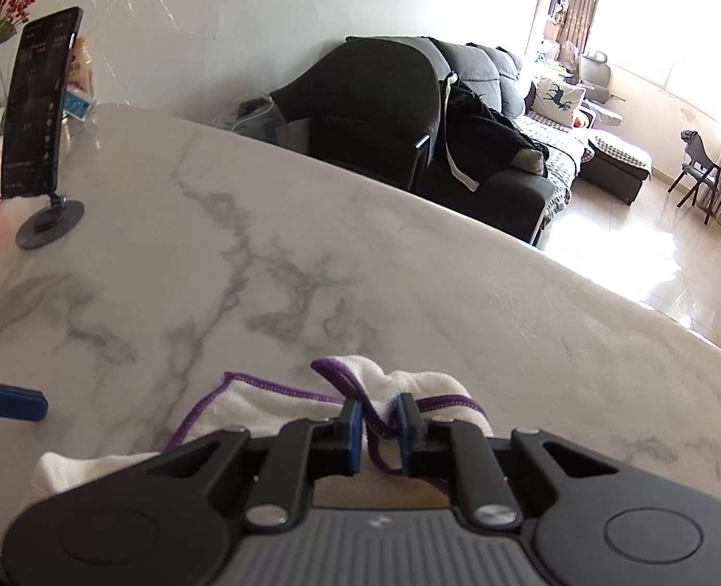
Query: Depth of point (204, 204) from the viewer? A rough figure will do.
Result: Maybe 33 cm.
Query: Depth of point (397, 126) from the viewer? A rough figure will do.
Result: Maybe 89 cm.
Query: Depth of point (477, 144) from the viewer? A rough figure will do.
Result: Maybe 101 cm.
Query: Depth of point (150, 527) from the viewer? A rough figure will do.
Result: Maybe 5 cm.
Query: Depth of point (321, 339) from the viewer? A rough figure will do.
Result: Maybe 23 cm.
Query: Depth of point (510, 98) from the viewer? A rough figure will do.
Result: Maybe 206 cm.
